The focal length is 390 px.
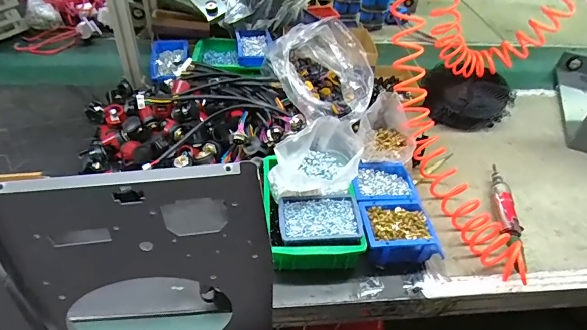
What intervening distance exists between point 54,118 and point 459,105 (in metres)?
1.037

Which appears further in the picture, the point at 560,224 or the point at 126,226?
the point at 560,224

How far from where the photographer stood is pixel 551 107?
1.163 meters

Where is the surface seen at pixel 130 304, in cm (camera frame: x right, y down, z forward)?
(-27.8, 23.7, 66.8)

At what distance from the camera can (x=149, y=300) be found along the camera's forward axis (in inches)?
26.59

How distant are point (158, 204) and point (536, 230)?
0.811 meters

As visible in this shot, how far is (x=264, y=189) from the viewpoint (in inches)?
29.82

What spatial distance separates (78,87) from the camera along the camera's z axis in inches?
43.81

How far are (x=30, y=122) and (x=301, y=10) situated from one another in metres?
0.831

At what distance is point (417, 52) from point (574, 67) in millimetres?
785

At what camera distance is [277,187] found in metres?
0.738

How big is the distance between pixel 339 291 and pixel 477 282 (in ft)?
0.832

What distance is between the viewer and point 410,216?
75.2 cm

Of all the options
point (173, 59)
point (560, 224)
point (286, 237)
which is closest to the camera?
point (286, 237)

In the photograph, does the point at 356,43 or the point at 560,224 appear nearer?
the point at 560,224

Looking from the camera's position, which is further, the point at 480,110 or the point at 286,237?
the point at 480,110

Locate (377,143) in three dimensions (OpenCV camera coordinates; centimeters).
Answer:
(19.4, -4.9, 90.6)

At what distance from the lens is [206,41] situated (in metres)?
1.214

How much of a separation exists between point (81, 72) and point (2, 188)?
3.191ft

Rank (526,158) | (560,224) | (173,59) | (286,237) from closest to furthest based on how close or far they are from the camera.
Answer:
(286,237) → (560,224) → (526,158) → (173,59)

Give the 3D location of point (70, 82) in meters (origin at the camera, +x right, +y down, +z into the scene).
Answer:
(-0.645, -0.238, 1.132)

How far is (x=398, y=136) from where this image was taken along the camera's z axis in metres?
0.916

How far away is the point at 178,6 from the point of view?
4.184ft
